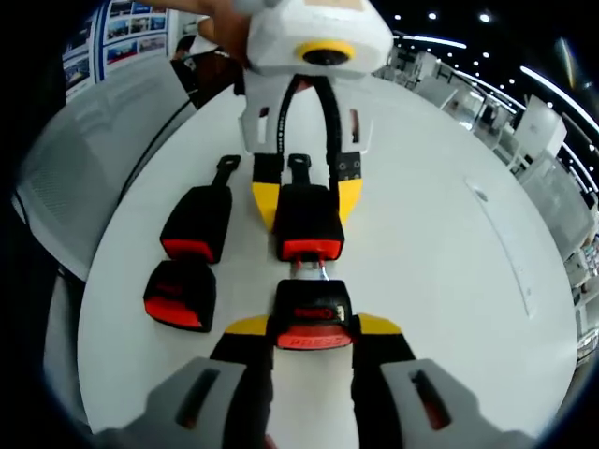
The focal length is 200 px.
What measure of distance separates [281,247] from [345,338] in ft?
0.25

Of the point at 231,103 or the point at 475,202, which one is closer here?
the point at 475,202

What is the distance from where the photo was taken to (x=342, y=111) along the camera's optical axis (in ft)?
0.40

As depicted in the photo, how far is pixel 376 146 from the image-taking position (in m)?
0.31

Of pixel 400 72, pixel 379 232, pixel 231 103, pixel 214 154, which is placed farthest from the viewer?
pixel 400 72

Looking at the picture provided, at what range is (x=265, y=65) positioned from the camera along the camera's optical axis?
8.2 cm

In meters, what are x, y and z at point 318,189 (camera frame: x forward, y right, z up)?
(0.177, 0.011, 0.035)

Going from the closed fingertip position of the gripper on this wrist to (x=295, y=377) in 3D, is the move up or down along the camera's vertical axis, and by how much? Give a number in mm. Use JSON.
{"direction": "down", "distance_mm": 38}

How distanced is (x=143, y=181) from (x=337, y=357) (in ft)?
1.01

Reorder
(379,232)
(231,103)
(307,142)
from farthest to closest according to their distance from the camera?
(231,103)
(307,142)
(379,232)

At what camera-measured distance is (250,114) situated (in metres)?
0.12

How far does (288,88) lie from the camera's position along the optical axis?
111 mm

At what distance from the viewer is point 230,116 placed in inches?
13.21

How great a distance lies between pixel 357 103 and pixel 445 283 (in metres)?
0.18

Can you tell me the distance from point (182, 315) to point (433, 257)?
0.745 feet

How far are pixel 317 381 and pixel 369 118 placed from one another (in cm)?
19.3

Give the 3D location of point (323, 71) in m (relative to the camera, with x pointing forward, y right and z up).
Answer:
(0.094, 0.010, 0.098)

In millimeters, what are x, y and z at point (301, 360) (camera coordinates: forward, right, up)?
(112, -3, -90)

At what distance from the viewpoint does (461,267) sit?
171 mm

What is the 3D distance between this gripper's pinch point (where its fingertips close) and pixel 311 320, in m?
0.02

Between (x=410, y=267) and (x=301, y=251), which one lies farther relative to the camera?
(x=410, y=267)

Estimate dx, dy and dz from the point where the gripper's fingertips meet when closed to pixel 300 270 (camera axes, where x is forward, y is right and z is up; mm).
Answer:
(28, -9, 28)

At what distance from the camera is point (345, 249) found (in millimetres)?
172

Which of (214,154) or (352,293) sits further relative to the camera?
(214,154)

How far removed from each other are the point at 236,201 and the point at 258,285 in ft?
0.31

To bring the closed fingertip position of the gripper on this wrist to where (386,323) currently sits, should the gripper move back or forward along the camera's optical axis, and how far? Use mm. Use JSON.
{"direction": "back", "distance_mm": 36}

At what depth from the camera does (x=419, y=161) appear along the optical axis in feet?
0.99
